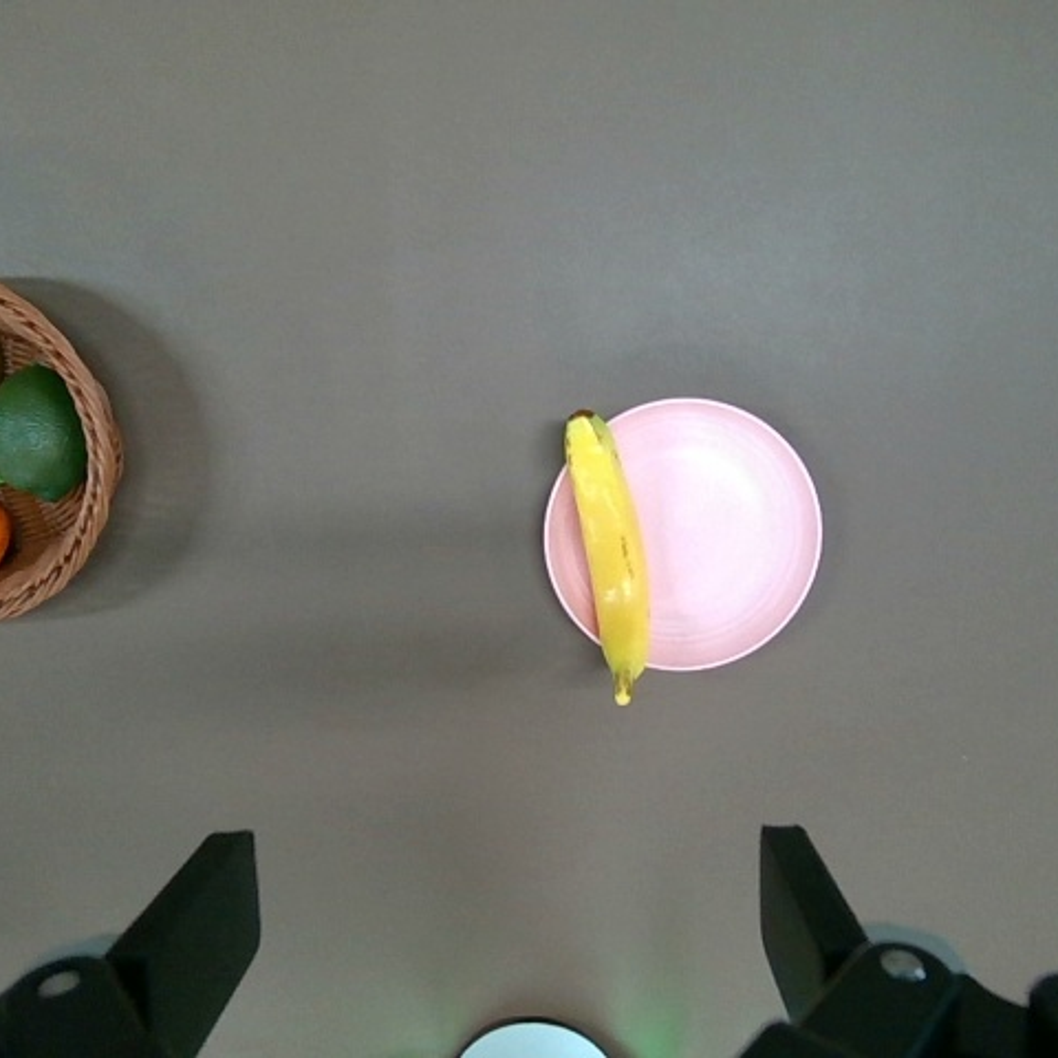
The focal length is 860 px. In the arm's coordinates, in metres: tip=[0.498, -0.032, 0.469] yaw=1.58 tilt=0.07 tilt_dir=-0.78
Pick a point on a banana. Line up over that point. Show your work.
Banana: pixel (611, 534)
Going straight down, the gripper lands at: (573, 514)
Error right in the image ≈ 0.026 m
Error up in the image ≈ -0.008 m
Image right, in the arm's axes = (cos(yaw), sin(yaw)) = (cos(1.58), sin(1.58)) = (-0.009, 1.000)
Image up, in the arm's axes = (-sin(yaw), cos(yaw)) = (-1.000, -0.009)
Move = error right × image right + error up × image up = 0.026 × (-0.009, 1.000) + (-0.008) × (-1.000, -0.009) = (0.008, 0.026) m
Goal = tip + move = (0.498, -0.032) + (0.008, 0.026) = (0.506, -0.006) m
Distance to move = √(0.008² + 0.026²) = 0.027 m
Lined up to begin with (within 0.02 m)? 0.027 ≥ 0.02, so no
